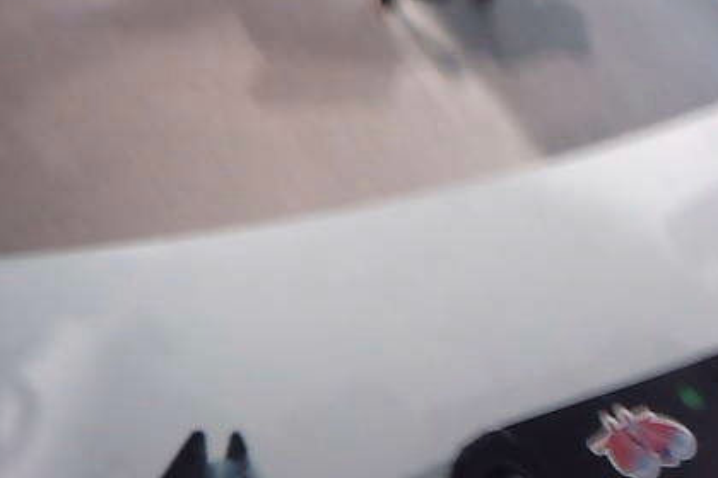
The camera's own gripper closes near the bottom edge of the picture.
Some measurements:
Where does the remote control sit laterally compared with the fingertips? Roughly is fine.

18 cm right

From the fingertips, how far forward (along the gripper axis) is the remote control? Roughly is fine.

About 19 cm

From what the wrist cam shows, up or down to be dead-on the remote control?

Down

